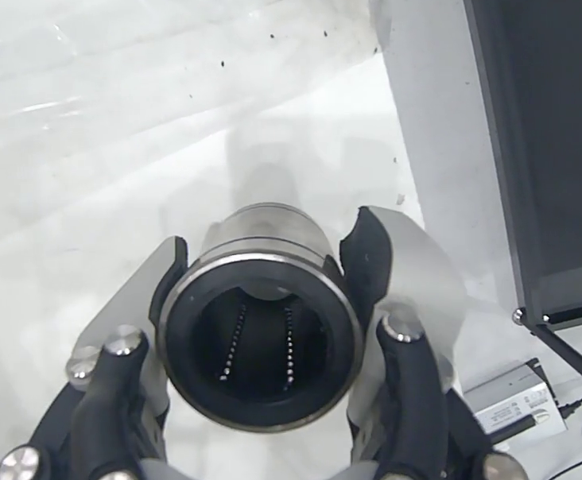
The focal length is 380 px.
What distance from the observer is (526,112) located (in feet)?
2.206

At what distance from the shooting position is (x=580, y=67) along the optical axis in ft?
2.111

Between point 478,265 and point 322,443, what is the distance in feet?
2.391

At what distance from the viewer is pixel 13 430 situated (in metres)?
0.188

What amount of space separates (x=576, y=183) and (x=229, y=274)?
821mm

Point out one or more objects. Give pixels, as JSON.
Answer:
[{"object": "metal cylinder bearing", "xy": [258, 323]}]

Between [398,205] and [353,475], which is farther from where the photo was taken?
[398,205]

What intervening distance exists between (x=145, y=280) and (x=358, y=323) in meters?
0.059

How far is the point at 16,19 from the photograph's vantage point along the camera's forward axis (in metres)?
0.135

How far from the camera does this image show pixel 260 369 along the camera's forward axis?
10.7cm

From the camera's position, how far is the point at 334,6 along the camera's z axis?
0.131 meters

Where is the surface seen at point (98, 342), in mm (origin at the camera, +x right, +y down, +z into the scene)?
(-47, 25, 88)

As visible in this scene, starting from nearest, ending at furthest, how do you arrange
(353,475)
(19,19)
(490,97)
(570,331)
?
(353,475) → (19,19) → (490,97) → (570,331)

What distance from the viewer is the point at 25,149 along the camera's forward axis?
5.84 inches

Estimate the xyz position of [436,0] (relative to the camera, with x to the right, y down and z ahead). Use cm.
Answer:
(26.1, -43.6, 68.1)

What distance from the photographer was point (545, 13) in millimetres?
624

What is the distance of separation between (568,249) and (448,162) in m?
0.287

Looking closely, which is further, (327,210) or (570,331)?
(570,331)
